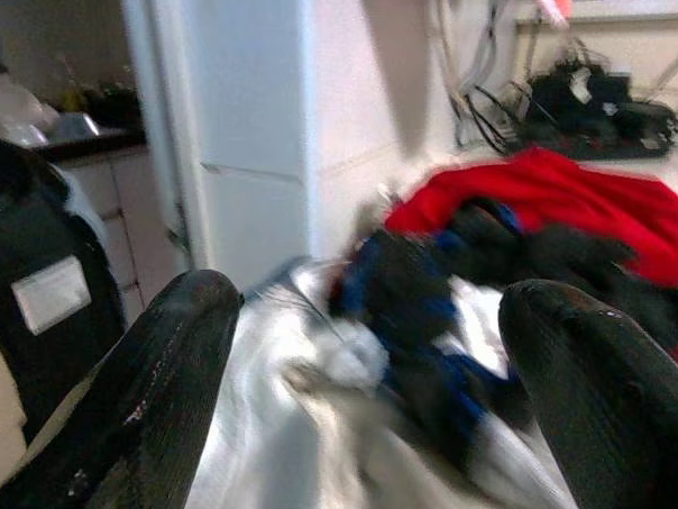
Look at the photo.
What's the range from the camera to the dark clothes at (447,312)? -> 22 centimeters from the camera.
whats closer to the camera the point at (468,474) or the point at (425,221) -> The point at (468,474) is in front.
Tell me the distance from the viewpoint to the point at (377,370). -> It's about 22 centimeters away.
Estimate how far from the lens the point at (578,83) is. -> Looks like 76 centimeters.
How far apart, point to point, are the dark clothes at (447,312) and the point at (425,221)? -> It's about 14 centimeters.
